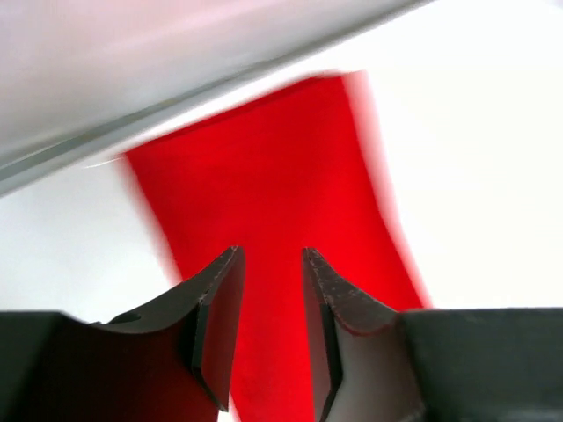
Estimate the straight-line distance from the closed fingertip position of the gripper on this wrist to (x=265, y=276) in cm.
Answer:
12.7

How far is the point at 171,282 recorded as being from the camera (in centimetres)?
26.5

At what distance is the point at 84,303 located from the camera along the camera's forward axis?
0.845 ft

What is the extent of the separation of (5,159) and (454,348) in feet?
1.09

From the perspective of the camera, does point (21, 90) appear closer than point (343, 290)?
No

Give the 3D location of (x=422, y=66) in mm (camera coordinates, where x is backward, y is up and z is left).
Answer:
(-293, 128, -119)

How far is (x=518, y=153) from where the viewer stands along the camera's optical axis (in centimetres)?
30.3

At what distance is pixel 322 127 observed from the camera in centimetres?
27.9

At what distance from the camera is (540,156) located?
30.6cm

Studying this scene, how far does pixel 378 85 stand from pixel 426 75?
44 millimetres

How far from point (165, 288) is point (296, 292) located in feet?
0.33

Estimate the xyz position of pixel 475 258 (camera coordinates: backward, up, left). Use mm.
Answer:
(-297, -37, -166)

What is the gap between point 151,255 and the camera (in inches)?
10.38

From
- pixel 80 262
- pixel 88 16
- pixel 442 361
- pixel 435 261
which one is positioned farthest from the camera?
pixel 435 261

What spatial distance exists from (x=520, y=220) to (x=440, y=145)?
10.0 cm

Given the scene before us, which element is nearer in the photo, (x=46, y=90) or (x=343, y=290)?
(x=343, y=290)

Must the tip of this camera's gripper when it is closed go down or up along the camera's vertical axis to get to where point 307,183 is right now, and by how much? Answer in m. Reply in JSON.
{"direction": "up", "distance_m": 0.043}

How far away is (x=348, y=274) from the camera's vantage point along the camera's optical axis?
0.917ft

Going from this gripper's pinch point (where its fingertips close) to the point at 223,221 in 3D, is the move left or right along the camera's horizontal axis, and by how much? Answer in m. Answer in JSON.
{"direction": "left", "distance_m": 0.041}

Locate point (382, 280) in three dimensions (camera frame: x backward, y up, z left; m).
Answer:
(-0.284, -0.054, -0.081)

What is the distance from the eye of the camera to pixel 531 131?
1.000ft

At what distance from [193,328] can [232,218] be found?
0.20 metres

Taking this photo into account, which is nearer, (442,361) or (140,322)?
(442,361)

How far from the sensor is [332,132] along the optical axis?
11.04 inches

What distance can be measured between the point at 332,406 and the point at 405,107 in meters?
0.27

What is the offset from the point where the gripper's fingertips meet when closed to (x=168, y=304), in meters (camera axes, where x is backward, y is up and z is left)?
(0.065, -0.006, 0.023)

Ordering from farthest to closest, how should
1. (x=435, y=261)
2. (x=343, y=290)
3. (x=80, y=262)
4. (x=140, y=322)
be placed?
(x=435, y=261)
(x=80, y=262)
(x=343, y=290)
(x=140, y=322)
